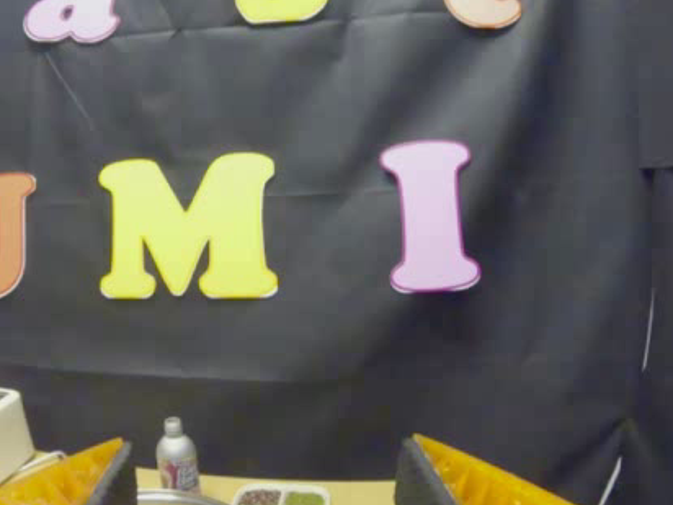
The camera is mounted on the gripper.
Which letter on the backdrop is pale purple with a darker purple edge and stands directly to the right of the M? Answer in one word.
I
Find the depth of the bottle near (178, 455). (in inches) Leave out the unit.
28.8
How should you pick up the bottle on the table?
Grip it gently around the middle of its body and keep it upright as you lift.
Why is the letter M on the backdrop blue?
It isn't blue; it's yellow.
How far is the point at (600, 304) from where the picture was taken in inches? Leave out the unit.
37.6
Tell me the distance from the viewpoint to the point at (389, 5). (in inches) Leave out the unit.
40.3
